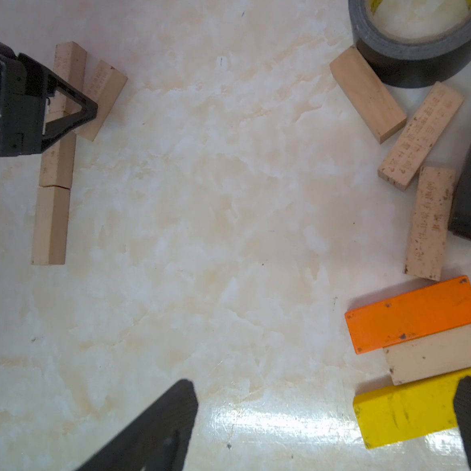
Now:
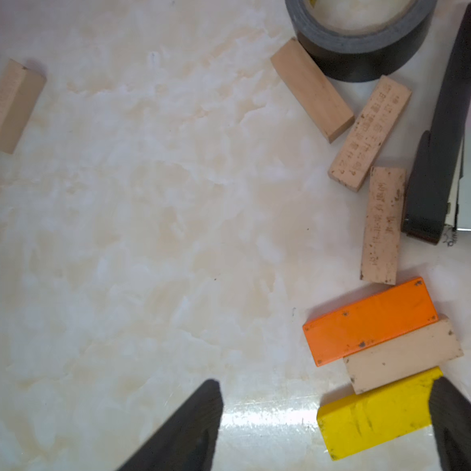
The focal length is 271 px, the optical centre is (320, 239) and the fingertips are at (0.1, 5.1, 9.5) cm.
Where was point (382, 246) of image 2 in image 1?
[428, 242]
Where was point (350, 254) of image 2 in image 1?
[395, 249]
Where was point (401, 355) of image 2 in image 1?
[441, 350]
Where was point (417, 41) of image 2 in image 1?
out of view
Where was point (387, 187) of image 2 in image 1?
[436, 186]
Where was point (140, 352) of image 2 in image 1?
[188, 326]
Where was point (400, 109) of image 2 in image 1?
[452, 114]
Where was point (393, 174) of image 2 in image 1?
[442, 174]
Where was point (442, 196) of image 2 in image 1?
out of view
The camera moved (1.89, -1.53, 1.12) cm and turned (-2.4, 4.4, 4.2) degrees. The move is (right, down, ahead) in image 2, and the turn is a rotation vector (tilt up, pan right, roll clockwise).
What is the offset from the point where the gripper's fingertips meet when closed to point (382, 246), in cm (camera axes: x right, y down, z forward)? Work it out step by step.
In image 1: (428, 242)
Lens distortion: small
With the camera's turn undone = (428, 242) rotated by (2.4, -4.4, -4.2) degrees = (404, 224)
Shift in x = 404 − 382 = 22 px
Pixels from centre = 404 − 320 = 84 px
Depth = (focal length × move right − pixels from centre × move ahead) / shift = (271 × 1.89 − 84 × 1.12) / 22 = (512.19 − 94.08) / 22 = 418.11 / 22 = 19.0 cm
Right of the camera = (x − centre x) × depth / focal length = (382 − 320) × 19.0 / 271 = 4.3 cm
Down from the camera = (y − centre y) × depth / focal length = (246 − 239) × 19.0 / 271 = 0.5 cm
Offset = (right, down, depth) − fingertips = (4.3, 0.5, 19.0) − (0.1, 5.1, 9.5) = (4.2, -4.6, 9.5) cm
Between the fingers? no
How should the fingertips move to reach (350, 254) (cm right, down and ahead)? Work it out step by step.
In image 1: (395, 249)
Lens distortion: small
With the camera's turn undone = (395, 249) rotated by (2.4, -4.4, -4.2) degrees = (373, 233)
Shift in x = 373 − 350 = 23 px
Pixels from centre = 373 − 320 = 53 px
Depth = (focal length × move right − pixels from centre × move ahead) / shift = (271 × 1.89 − 53 × 1.12) / 23 = (512.19 − 59.36) / 23 = 452.83 / 23 = 19.7 cm
Right of the camera = (x − centre x) × depth / focal length = (350 − 320) × 19.7 / 271 = 2.2 cm
Down from the camera = (y − centre y) × depth / focal length = (254 − 239) × 19.7 / 271 = 1.1 cm
Offset = (right, down, depth) − fingertips = (2.2, 1.1, 19.7) − (0.1, 5.1, 9.5) = (2.1, -4.0, 10.2) cm
Between the fingers? no
